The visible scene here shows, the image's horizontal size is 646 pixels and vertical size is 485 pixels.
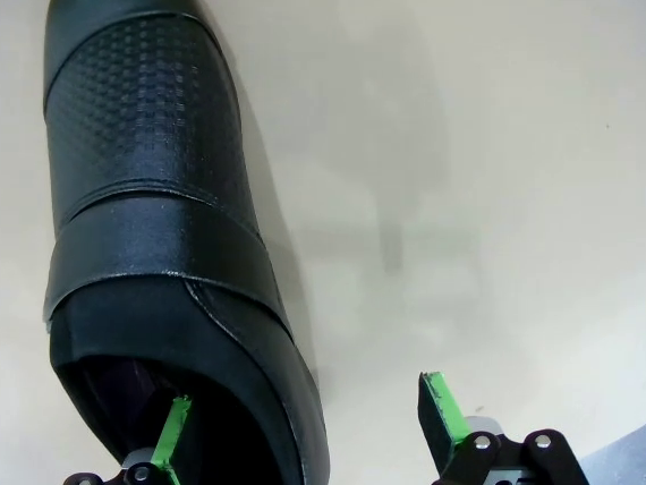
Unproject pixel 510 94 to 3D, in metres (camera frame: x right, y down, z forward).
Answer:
(0.089, -0.070, 0.173)

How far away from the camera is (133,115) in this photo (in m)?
0.111

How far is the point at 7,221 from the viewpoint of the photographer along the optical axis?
0.589 ft

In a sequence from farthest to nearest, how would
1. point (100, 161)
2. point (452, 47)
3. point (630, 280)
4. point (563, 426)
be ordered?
point (563, 426)
point (630, 280)
point (452, 47)
point (100, 161)

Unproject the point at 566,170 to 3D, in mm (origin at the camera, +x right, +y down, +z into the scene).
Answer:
(122, -37, 180)

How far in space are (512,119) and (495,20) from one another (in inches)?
1.93

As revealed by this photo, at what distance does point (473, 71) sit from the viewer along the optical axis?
0.170 metres

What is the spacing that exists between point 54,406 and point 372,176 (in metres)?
0.230

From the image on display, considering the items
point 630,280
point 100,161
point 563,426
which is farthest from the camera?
point 563,426

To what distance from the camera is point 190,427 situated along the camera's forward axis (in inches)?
4.41

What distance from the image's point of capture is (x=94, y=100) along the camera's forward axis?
0.377 feet

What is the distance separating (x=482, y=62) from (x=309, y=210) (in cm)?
10.7

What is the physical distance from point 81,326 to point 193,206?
4.3cm

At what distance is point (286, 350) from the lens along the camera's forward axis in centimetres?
11.9

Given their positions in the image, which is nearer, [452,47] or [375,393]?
[452,47]

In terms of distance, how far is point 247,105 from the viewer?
17.2cm

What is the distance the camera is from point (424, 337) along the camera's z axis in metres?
0.197

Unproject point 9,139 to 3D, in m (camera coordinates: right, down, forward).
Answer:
(-0.167, -0.056, 0.171)

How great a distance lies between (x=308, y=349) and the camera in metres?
0.196

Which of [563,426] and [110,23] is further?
[563,426]

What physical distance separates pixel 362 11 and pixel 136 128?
11.5 centimetres
